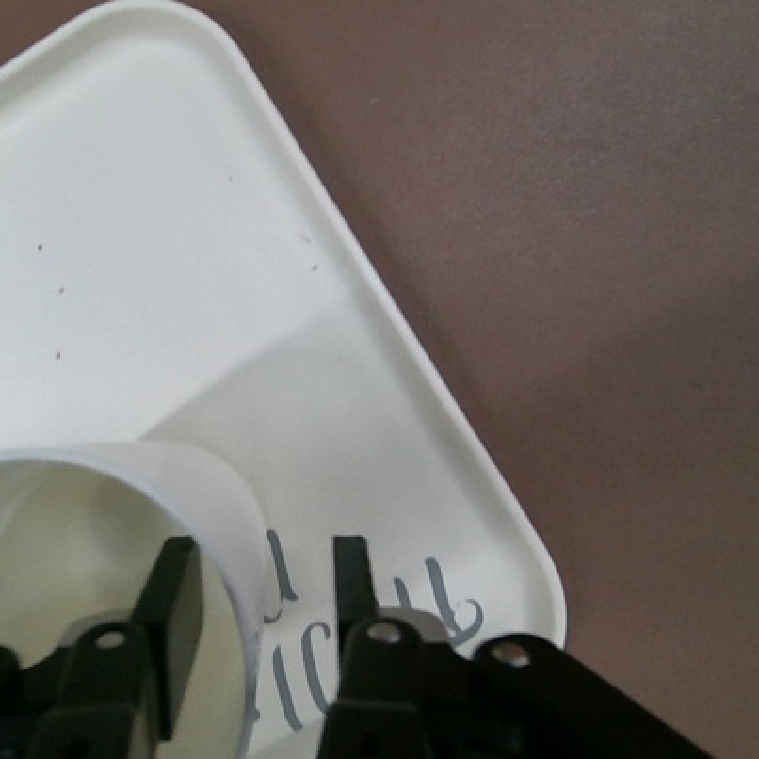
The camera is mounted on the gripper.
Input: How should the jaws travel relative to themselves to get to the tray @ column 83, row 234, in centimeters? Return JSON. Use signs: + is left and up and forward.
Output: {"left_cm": 5.4, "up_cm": 7.6, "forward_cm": 5.6}
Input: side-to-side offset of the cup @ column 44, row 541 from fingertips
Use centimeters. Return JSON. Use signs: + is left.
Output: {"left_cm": 6.1}
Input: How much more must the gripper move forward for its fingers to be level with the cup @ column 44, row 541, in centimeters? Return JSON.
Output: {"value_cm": 3.2}
